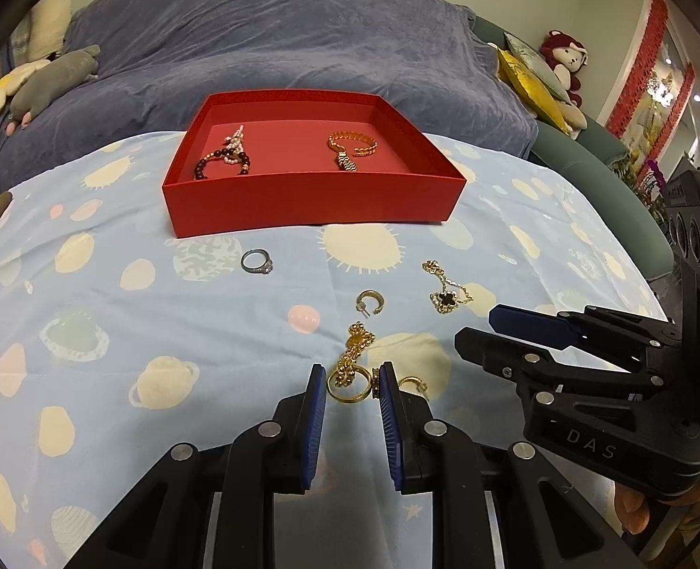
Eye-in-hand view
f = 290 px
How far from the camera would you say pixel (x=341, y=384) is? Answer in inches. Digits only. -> 6.0
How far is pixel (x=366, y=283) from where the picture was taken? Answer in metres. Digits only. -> 0.201
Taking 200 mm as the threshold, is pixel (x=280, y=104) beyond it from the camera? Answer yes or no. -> Yes.
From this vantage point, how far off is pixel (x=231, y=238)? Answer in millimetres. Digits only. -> 201
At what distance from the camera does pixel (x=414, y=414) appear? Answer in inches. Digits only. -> 3.4
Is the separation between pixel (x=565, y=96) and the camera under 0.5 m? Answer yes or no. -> No.
